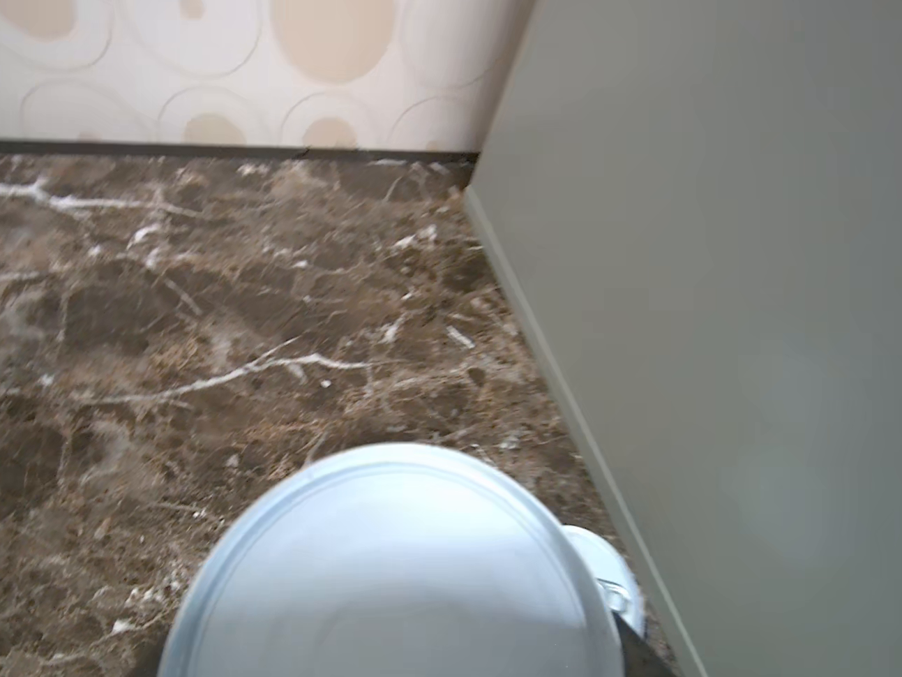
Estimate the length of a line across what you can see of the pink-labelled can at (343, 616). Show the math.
Actual size ≈ 7.2 cm
Edges: (176, 616), (612, 616)
Size in pixels = 612 − 176 = 436 px
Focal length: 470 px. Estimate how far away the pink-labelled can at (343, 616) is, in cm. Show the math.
Distance = focal length × actual size / size in pixels = 470 × 7.2 / 436 = 7.8 cm
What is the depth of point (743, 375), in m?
0.23
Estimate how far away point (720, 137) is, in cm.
21.5
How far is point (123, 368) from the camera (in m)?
0.34
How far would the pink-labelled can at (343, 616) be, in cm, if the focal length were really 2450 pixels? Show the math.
Distance = focal length × actual size / size in pixels = 2450 × 7.2 / 436 = 40.5 cm
